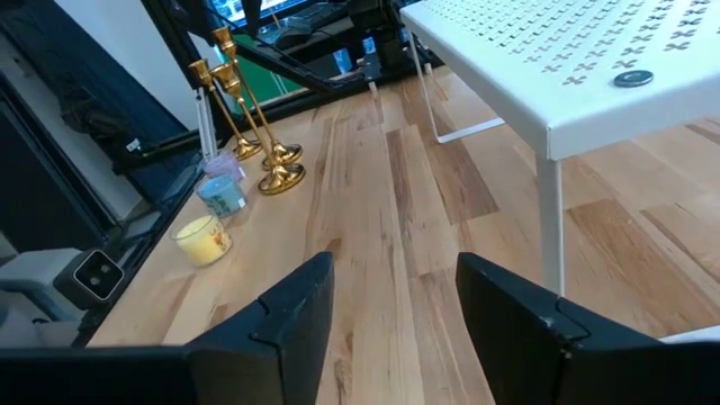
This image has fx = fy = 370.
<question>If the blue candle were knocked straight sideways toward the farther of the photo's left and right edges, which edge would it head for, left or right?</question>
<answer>right</answer>
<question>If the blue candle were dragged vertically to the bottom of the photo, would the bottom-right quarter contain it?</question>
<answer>no</answer>
